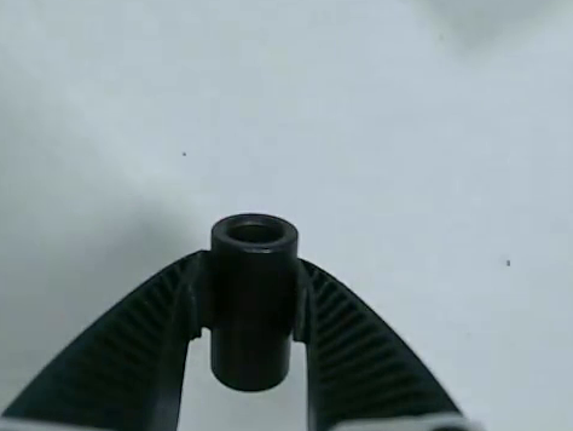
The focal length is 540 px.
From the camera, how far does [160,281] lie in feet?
0.404

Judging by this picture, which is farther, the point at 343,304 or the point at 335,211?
the point at 335,211

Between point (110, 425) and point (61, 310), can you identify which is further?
point (61, 310)

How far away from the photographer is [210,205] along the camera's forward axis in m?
0.183

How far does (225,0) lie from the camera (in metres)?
0.170

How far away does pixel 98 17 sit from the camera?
17.1cm

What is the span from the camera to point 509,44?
0.571 feet

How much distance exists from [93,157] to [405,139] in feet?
0.339

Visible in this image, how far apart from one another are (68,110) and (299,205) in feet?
0.270

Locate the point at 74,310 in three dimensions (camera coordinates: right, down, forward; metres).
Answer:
(-0.074, 0.033, 0.191)

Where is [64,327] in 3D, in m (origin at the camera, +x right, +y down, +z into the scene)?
(-0.078, 0.039, 0.192)

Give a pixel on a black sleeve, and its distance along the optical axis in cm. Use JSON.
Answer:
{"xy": [255, 310], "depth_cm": 13.0}

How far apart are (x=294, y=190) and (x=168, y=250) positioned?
4.8cm

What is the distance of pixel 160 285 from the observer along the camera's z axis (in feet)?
0.400

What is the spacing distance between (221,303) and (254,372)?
0.020 metres

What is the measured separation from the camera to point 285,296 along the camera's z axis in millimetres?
131

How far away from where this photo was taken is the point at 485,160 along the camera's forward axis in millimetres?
181
